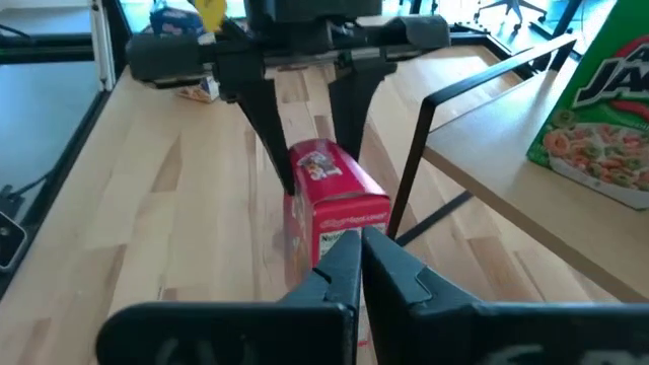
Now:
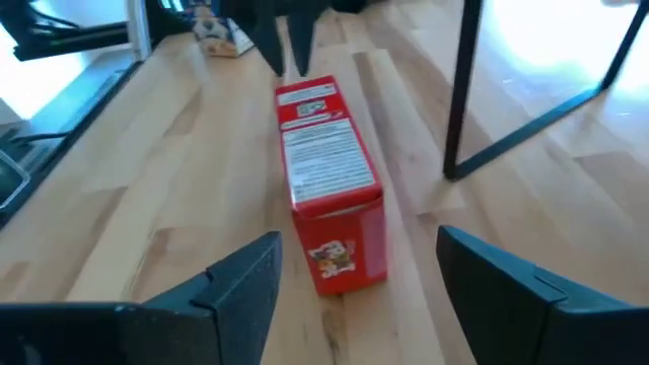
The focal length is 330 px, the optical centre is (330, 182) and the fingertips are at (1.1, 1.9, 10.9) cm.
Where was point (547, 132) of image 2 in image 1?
[453, 215]
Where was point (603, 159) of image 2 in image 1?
[484, 242]
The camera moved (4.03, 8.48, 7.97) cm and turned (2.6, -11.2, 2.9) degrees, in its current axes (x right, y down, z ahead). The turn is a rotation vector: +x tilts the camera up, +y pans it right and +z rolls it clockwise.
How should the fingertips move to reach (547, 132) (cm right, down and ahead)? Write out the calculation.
In image 1: (453, 215)
Lens distortion: small
Corrected for the turn = (453, 215) rotated by (-2.6, 11.2, -2.9) degrees = (536, 226)
Parallax in y = 226 - 132 = 94 px
Pixels from centre = 226 - 182 = 44 px
Depth = (focal length * move down - pixels from centre * move ahead) / parallax = (330 * 8.48 - 44 * 7.97) / 94 = (2798.4 - 350.68) / 94 = 2447.72 / 94 = 26.0 cm
Right of the camera = (x - centre x) * depth / focal length = (547 - 330) * 26.0 / 330 = 17.1 cm
Down from the camera = (y - centre y) * depth / focal length = (132 - 182) * 26.0 / 330 = -3.9 cm
Offset = (right, down, depth) - fingertips = (17.1, -3.9, 26.0) - (1.1, 1.9, 10.9) = (16.0, -5.8, 15.1) cm
Is that point where the fingertips would close? no
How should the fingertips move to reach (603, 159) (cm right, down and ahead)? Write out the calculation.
In image 1: (484, 242)
Lens distortion: small
Corrected for the turn = (484, 242) rotated by (-2.6, 11.2, -2.9) degrees = (578, 255)
Parallax in y = 255 - 159 = 96 px
Pixels from centre = 255 - 182 = 73 px
Depth = (focal length * move down - pixels from centre * move ahead) / parallax = (330 * 8.48 - 73 * 7.97) / 96 = (2798.4 - 581.81) / 96 = 2216.59 / 96 = 23.1 cm
Right of the camera ≈ 19.4 cm
Down from the camera ≈ -1.6 cm
Offset = (right, down, depth) - fingertips = (19.4, -1.6, 23.1) - (1.1, 1.9, 10.9) = (18.3, -3.5, 12.2) cm
Is that point where the fingertips would close? no
